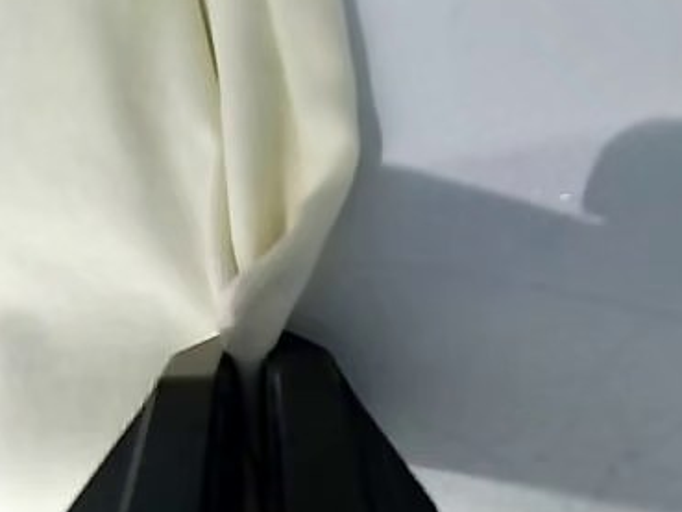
From where this photo was taken, how far away is the spot at pixel (x=183, y=47)? -> 9.2 centimeters.
Quick one: depth of the spot at pixel (x=12, y=268)? -> 11.0 centimeters.
The spot at pixel (x=370, y=322) from the spot at pixel (x=464, y=403), distance? -> 1.8 centimeters.
how far away is the spot at pixel (x=206, y=283) from the camera in this shot -> 9.2 centimeters.
What is the true 3D distance from the spot at pixel (x=183, y=47) to the spot at pixel (x=206, y=283)? -> 3.7 centimeters.
Is the spot at pixel (x=191, y=237) less than 20 centimeters from the camera? -> Yep.
